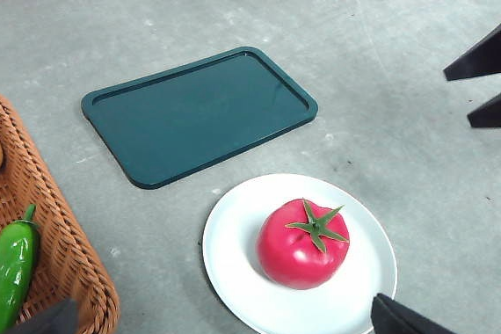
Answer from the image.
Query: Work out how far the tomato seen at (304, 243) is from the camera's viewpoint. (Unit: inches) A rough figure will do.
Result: The depth is 13 in.
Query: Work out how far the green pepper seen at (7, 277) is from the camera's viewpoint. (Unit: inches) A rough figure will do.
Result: The depth is 12 in.
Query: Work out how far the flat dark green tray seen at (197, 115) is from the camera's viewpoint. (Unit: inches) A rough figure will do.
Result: The depth is 19 in.
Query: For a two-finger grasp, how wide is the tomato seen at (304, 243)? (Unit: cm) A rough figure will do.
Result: It's about 7 cm across.
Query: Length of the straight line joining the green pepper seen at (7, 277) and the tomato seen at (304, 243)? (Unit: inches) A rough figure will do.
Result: ~9 in
